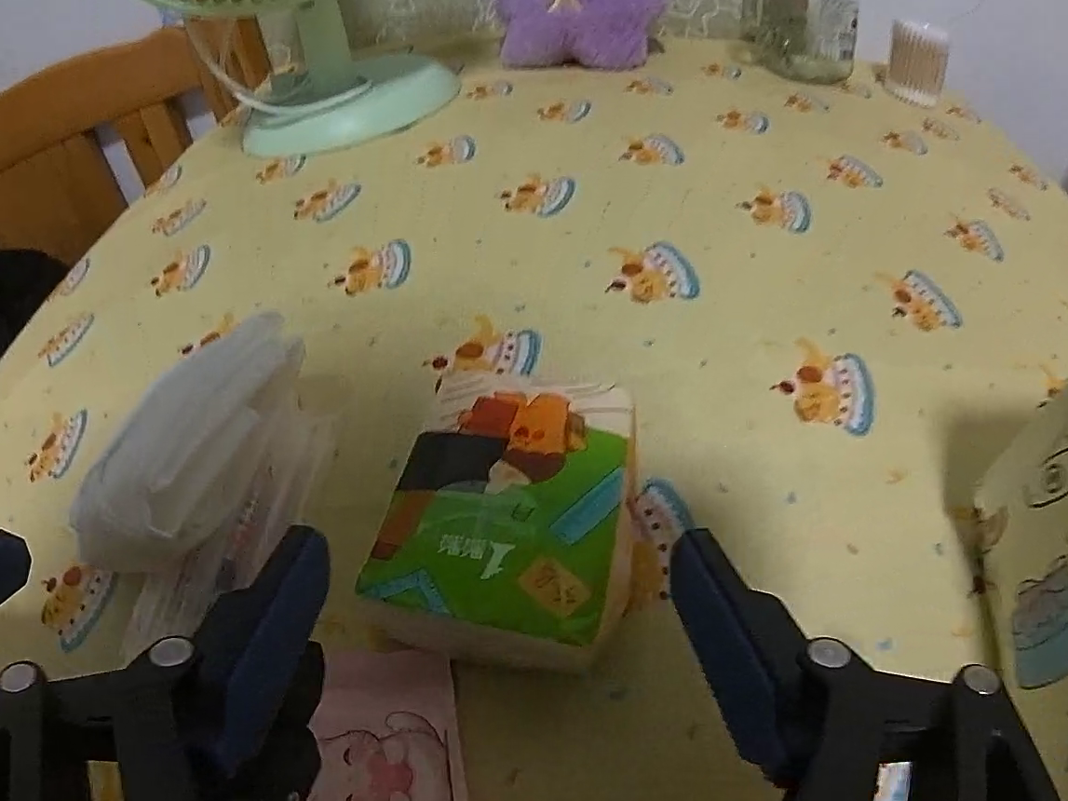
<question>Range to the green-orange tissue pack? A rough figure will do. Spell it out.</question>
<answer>Twelve centimetres.</answer>
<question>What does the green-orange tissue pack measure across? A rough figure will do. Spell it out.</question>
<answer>Five centimetres.</answer>
